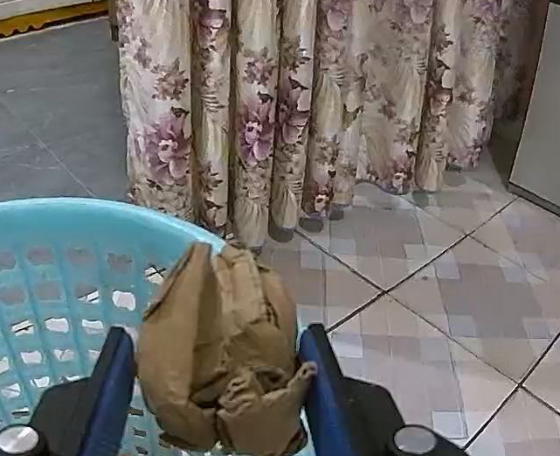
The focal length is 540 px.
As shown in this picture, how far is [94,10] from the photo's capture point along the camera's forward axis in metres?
2.59

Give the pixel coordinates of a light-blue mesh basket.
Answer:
[3, 220]

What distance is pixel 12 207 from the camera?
0.851 ft

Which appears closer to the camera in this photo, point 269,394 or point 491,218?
point 269,394

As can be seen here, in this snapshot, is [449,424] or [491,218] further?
[491,218]

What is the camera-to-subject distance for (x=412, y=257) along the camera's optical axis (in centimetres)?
107.1

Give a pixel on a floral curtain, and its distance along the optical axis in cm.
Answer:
(300, 18), 79.5 cm

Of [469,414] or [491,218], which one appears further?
[491,218]

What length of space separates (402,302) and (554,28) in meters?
0.71

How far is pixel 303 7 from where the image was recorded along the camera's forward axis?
786 millimetres

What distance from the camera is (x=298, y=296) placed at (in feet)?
3.14

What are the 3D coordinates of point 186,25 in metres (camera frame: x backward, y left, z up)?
(-0.702, 0.126, 0.280)

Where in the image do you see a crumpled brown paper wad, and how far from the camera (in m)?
[221, 368], 0.101 m

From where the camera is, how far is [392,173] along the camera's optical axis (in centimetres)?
112.5

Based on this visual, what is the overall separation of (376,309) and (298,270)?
0.553ft

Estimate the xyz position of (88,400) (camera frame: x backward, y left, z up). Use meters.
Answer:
(-0.087, 0.033, -0.031)

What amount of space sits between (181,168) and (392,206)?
570 mm

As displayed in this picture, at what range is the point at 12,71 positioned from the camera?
1.88m

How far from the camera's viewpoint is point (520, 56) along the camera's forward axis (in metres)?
1.36

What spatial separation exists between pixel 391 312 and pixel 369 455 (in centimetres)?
88.9
